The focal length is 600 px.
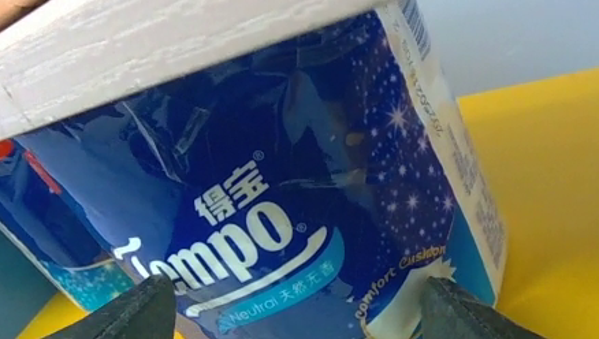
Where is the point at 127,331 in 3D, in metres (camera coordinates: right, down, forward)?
(-0.032, 0.030, 0.108)

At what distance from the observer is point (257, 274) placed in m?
0.13

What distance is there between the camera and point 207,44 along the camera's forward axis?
6.2cm

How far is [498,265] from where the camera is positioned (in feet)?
0.55

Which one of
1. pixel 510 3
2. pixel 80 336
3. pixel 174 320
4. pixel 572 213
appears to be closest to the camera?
pixel 80 336

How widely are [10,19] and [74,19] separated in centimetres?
7.0

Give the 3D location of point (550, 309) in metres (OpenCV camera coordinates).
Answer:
(0.069, 0.039, 0.160)

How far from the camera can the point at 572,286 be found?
16.3 centimetres

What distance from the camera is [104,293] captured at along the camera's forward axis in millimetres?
271

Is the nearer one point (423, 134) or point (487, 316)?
point (487, 316)

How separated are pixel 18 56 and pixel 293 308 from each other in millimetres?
82

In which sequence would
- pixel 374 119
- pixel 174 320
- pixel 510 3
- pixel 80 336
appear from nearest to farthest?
pixel 80 336 < pixel 374 119 < pixel 174 320 < pixel 510 3

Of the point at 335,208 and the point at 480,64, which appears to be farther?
the point at 480,64

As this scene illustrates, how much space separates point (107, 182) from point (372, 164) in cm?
5.5

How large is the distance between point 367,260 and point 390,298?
13 mm

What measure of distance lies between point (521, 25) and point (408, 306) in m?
0.28

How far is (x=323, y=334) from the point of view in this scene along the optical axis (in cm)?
14.0

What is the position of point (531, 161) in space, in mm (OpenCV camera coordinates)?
(86, -3, 218)

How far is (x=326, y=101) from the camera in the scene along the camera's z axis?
0.12 m

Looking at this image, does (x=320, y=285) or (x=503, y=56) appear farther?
(x=503, y=56)

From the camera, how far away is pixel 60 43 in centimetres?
7.3

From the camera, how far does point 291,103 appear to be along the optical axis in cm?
11.4
